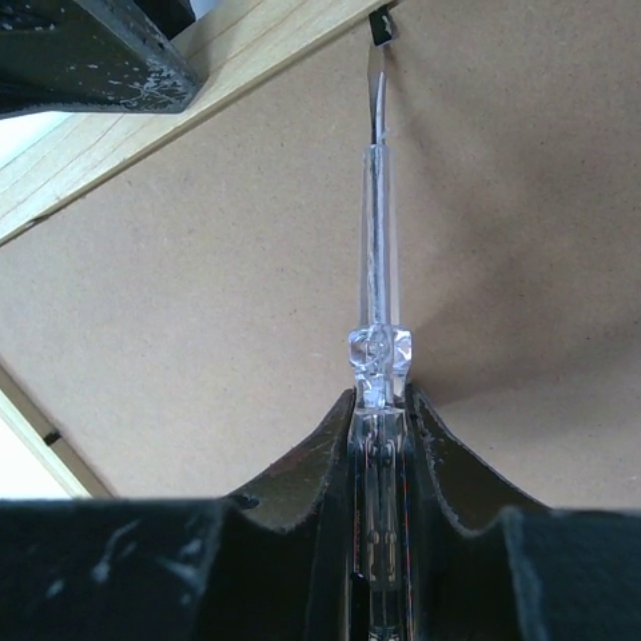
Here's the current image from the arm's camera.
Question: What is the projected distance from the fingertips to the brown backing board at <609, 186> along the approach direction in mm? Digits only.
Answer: 11

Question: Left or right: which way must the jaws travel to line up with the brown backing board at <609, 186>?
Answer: right

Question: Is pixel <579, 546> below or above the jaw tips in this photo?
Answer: below

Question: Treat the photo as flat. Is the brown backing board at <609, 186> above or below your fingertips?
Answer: above

